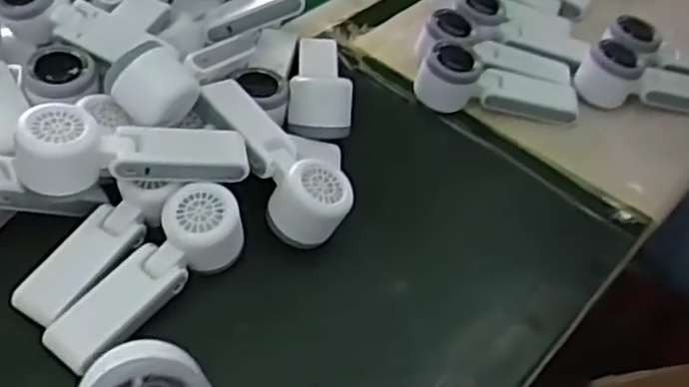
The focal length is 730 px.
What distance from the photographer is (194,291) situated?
610mm

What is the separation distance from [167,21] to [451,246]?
344 millimetres

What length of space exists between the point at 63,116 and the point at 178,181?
9.5 centimetres

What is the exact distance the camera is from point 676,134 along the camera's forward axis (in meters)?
0.72

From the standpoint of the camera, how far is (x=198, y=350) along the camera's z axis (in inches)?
23.90

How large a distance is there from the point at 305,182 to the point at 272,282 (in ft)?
0.29

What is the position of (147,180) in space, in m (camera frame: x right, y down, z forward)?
(-0.148, -0.010, 0.550)

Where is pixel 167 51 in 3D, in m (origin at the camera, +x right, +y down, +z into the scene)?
(-0.144, -0.116, 0.595)

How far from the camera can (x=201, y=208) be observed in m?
0.55

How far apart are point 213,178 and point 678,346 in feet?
2.04

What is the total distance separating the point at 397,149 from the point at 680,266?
346mm

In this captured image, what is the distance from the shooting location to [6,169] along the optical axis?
0.55 metres

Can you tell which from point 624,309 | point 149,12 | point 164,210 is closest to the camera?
point 164,210

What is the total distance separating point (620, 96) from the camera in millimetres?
746

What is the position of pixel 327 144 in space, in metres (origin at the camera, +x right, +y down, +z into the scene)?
(-0.016, -0.045, 0.662)

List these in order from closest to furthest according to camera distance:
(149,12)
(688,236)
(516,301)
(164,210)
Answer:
(164,210) → (516,301) → (149,12) → (688,236)

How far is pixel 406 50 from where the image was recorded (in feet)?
2.60

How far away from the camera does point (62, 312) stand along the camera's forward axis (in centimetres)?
51.9

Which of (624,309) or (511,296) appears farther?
(624,309)

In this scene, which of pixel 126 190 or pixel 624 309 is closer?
pixel 126 190

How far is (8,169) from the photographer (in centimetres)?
54.6

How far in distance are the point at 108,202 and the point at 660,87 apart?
1.776 feet

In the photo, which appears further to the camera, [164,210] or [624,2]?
[624,2]
